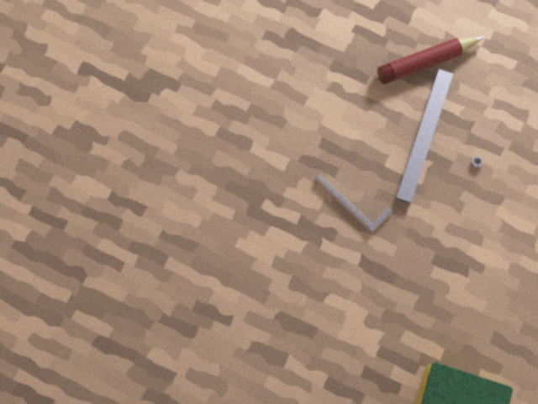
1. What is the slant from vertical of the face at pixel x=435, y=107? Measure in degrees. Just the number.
90
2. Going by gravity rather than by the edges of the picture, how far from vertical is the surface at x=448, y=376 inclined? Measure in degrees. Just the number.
90
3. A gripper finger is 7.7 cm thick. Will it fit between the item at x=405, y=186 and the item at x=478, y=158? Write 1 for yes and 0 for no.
0
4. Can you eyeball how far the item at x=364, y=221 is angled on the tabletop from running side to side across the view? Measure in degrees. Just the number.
44
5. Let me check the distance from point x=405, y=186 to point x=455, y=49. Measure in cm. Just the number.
14.2
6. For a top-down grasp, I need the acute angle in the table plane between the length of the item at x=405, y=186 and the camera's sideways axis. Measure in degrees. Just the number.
70
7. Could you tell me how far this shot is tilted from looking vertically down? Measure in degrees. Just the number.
16
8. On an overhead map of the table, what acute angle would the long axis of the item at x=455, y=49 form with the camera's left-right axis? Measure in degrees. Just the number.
22
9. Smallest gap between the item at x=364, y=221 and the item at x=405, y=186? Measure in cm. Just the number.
1.2
